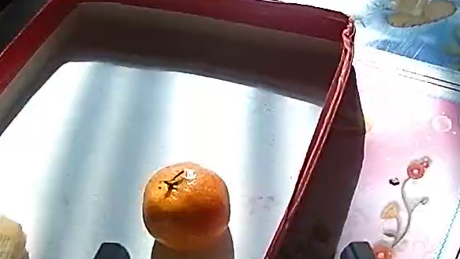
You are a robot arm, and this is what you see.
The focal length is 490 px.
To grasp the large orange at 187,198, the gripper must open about 3.4 centimeters.
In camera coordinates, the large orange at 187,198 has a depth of 18.5 centimeters.
